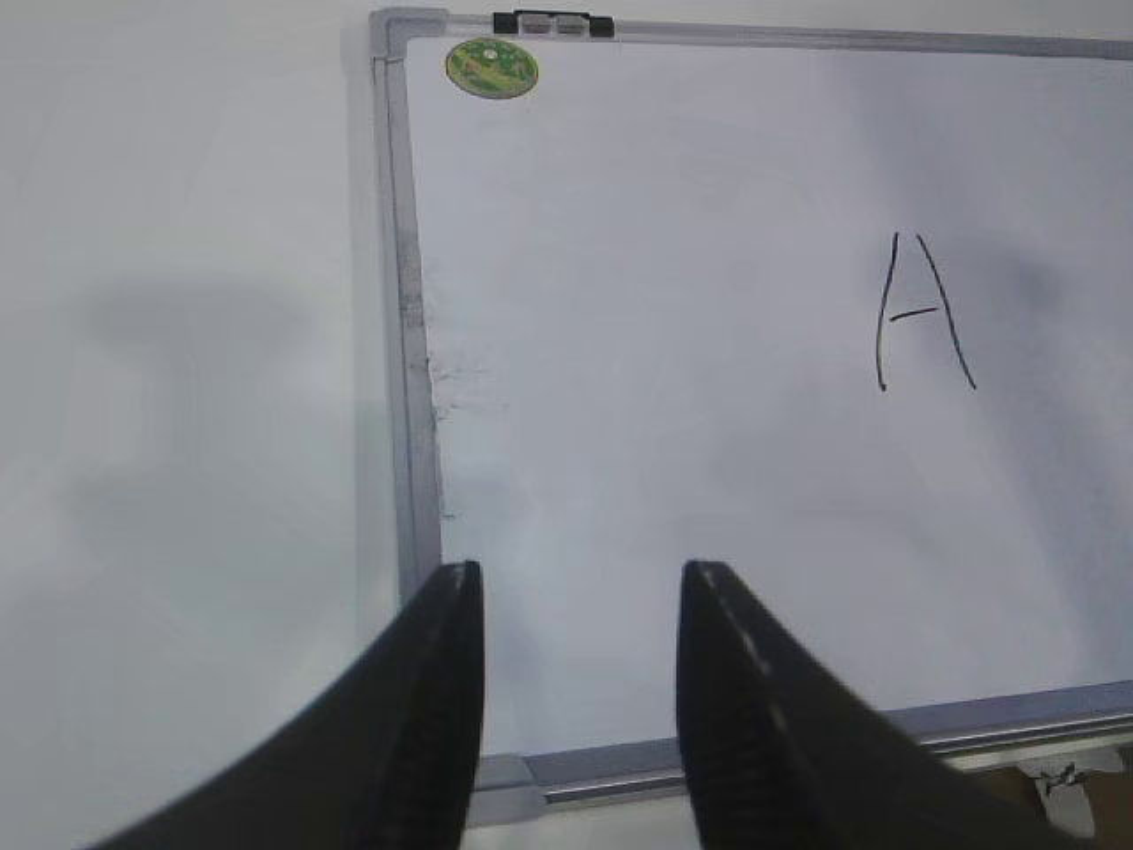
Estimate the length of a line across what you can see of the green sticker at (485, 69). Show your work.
True size ~ 5.3 cm
Edges: (447, 69), (537, 69)
Size in the image = 537 - 447 = 90 px
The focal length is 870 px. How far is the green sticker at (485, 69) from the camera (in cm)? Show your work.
Distance = focal length * true size / size in the image = 870 * 5.3 / 90 = 51.2 cm
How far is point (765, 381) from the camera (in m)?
0.417
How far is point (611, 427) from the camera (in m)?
0.391
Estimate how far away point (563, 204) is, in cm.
46.1
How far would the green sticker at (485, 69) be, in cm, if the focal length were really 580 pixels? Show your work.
Distance = focal length * true size / size in the image = 580 * 5.3 / 90 = 34.2 cm
